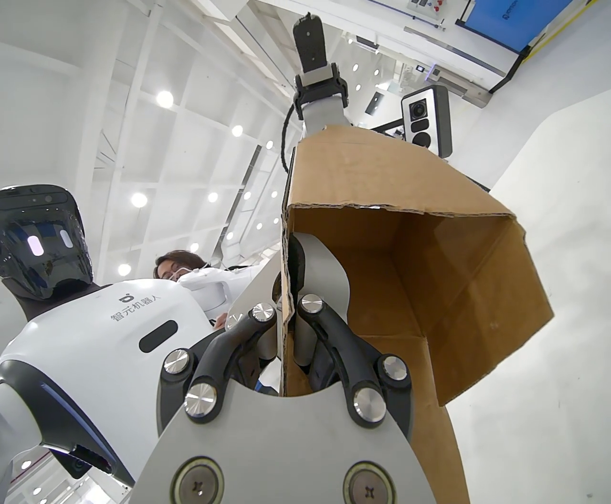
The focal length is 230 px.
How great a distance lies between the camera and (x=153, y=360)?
0.33 m

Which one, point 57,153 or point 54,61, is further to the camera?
point 57,153

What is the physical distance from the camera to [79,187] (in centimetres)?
245.6

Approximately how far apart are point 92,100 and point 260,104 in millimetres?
2634

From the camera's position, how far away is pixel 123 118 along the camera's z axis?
2.52m

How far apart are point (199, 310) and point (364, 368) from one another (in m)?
0.42

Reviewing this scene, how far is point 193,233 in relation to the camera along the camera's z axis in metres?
4.42

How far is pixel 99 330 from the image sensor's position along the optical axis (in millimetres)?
305

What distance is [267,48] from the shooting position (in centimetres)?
343.2

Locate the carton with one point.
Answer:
(405, 287)

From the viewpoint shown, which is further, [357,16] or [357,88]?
[357,88]

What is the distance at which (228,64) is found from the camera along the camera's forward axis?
3.22 metres

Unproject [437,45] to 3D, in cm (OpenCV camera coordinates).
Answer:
(199.3, -272.2, 285.5)

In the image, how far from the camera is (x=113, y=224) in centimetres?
311.0

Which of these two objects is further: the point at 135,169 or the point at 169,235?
the point at 169,235

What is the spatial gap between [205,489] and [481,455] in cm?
34.2

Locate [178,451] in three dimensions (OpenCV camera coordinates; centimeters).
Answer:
(-2.6, 4.7, 5.0)

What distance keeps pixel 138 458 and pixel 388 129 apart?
1.633ft
